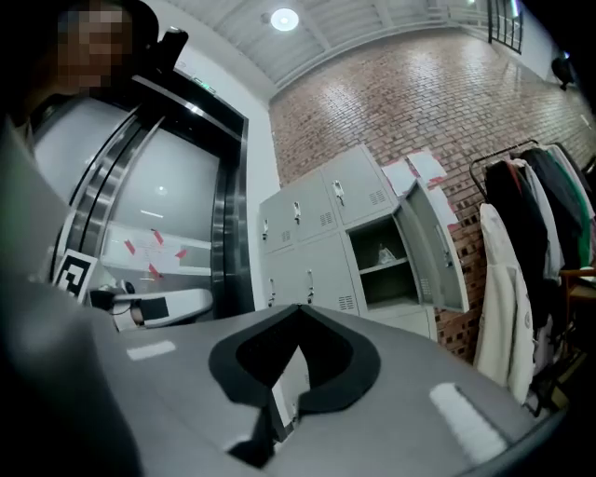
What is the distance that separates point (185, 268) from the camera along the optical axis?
0.735m

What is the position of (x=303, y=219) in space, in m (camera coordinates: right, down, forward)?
(0.021, -0.107, 0.857)

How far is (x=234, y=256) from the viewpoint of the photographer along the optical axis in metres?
0.904

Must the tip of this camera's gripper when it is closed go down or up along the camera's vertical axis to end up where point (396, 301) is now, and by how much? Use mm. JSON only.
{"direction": "down", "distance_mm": 291}

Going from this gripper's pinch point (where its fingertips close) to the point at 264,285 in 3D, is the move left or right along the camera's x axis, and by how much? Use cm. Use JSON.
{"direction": "left", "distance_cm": 24.2}

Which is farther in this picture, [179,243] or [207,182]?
[207,182]

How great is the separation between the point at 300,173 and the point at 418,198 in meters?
1.346

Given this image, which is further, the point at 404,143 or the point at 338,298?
the point at 404,143

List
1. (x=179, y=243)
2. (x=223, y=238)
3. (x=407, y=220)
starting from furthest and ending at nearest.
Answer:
(x=223, y=238) > (x=179, y=243) > (x=407, y=220)

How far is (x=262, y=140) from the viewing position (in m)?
1.737

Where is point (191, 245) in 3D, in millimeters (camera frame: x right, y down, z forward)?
(-731, 58, 812)

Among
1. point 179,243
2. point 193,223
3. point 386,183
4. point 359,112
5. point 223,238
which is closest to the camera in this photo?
point 386,183

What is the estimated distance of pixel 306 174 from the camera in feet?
2.983

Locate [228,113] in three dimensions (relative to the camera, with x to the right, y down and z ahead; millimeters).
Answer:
(-866, -1509, 1275)

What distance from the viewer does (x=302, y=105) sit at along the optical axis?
1.793 metres

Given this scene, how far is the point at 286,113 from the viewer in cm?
200.1

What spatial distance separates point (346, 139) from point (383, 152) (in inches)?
16.81

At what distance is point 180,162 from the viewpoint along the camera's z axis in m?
0.869

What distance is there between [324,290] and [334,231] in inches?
12.19

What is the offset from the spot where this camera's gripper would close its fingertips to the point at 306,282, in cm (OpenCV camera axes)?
(4.7, 20.2, 65.1)

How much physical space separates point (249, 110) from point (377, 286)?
2896mm

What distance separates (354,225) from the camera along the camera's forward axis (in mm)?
670

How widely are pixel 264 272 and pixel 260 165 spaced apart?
1199 millimetres

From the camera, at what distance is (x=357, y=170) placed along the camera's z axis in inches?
27.84

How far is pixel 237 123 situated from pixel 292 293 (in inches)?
80.78

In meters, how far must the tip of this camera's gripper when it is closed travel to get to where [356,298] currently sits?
0.602

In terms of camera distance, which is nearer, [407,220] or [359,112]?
[407,220]
